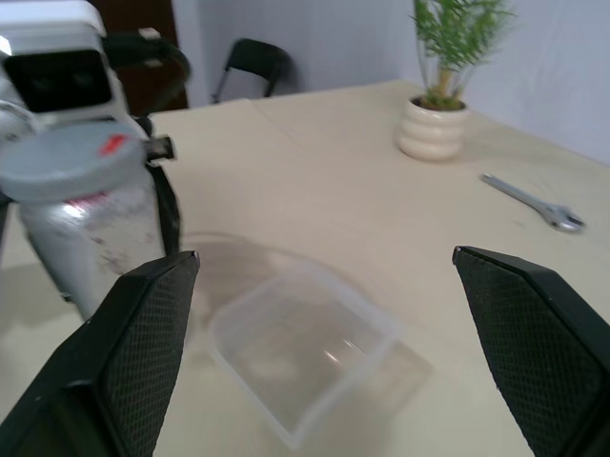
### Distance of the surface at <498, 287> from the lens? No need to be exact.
8 centimeters

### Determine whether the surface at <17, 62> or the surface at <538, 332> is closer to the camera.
The surface at <538, 332>

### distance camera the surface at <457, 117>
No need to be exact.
52 centimeters

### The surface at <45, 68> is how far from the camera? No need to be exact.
16 centimeters

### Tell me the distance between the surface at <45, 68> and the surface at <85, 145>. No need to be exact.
5 centimeters

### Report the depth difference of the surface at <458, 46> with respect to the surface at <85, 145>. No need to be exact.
34 centimeters

